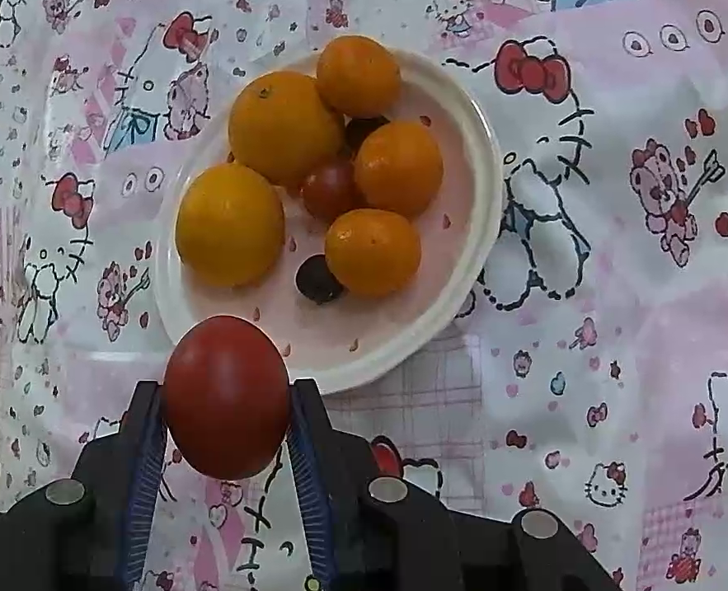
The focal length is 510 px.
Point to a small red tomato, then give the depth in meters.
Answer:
[327,187], 0.248 meters

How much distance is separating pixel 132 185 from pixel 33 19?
0.948 ft

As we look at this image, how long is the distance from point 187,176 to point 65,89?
208 mm

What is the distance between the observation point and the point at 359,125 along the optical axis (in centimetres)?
26.0

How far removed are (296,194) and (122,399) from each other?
164mm

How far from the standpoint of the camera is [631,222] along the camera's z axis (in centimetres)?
20.1

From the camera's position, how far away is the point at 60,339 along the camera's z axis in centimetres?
30.0

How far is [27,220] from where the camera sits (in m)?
0.345

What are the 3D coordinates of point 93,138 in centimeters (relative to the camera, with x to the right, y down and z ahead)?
(-20.6, -12.4, 34.2)

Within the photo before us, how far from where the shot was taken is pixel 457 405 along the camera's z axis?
0.693ft

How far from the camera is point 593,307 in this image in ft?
0.645

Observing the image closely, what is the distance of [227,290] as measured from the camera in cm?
27.6

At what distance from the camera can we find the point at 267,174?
0.260 meters

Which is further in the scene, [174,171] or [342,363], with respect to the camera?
[174,171]

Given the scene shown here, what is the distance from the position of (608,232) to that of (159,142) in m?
0.286

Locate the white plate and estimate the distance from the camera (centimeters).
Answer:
[482, 181], 21.7 centimeters

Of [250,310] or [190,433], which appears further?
[250,310]

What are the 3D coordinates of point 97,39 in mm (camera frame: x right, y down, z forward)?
(-237, -243, 385)

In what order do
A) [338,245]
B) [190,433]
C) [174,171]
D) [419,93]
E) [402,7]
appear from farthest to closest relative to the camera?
[174,171] → [402,7] → [419,93] → [338,245] → [190,433]
